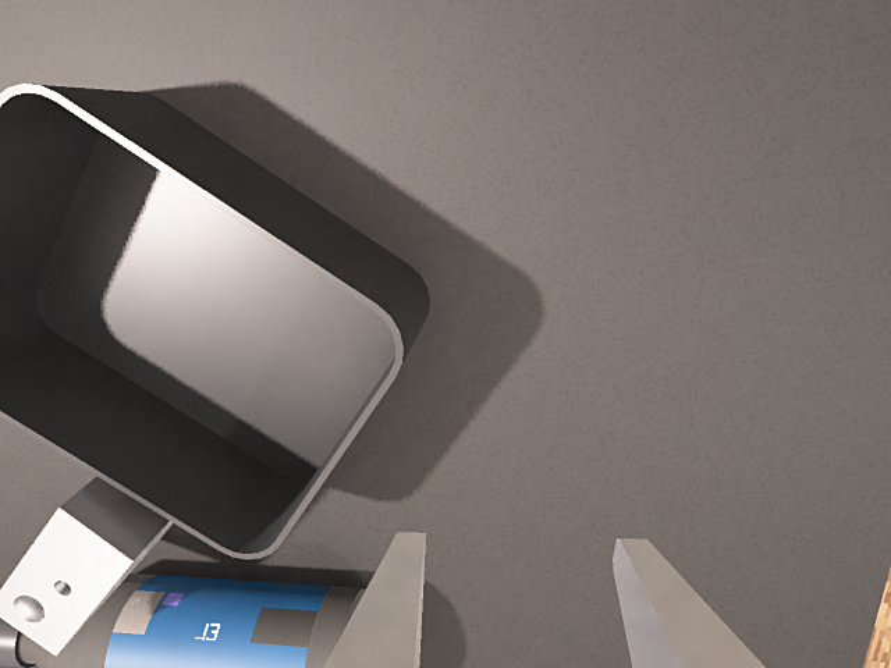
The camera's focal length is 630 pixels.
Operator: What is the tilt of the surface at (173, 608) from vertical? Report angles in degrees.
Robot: 14 deg
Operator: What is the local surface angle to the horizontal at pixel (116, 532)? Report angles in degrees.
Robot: 90 deg
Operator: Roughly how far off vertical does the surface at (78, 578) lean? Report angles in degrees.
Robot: 90 deg
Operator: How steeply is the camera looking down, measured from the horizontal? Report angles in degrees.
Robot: 70 deg
